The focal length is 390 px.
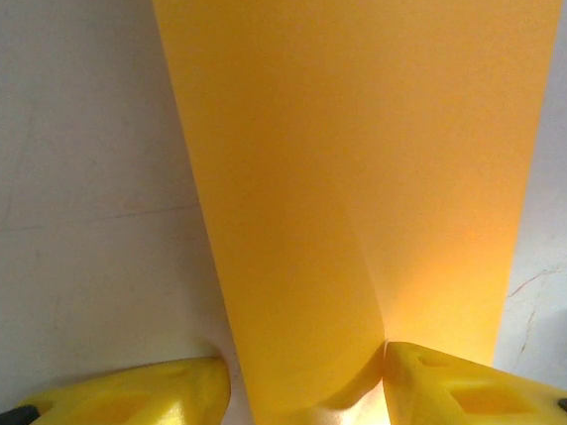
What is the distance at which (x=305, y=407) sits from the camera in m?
0.103

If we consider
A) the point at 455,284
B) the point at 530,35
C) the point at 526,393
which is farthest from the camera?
the point at 455,284

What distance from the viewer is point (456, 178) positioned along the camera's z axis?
0.095 m

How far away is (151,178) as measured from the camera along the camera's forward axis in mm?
66

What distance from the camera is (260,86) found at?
0.067m

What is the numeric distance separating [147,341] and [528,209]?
4.26 inches

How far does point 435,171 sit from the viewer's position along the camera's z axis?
0.091 meters

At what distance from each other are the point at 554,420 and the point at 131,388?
7.0 centimetres

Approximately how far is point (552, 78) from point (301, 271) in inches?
3.07

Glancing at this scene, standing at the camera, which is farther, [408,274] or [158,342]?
[408,274]

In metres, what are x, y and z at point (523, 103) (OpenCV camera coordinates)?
(0.059, -0.027, 0.094)

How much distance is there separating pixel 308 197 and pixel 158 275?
0.033 meters

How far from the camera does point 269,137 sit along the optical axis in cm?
7.1

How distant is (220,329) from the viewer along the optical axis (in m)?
0.085

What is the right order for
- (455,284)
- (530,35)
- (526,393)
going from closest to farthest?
(526,393) → (530,35) → (455,284)

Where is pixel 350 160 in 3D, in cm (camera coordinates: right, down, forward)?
(1.4, -1.1, 8.0)

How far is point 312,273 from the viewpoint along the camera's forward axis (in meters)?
0.087

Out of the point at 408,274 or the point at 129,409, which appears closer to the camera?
the point at 129,409

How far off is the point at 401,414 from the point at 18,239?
0.257ft

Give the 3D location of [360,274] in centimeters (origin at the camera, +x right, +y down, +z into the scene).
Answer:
(1.8, 1.5, 9.3)

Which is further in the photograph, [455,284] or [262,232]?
[455,284]

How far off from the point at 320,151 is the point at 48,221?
0.049 meters

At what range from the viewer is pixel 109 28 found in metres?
0.056
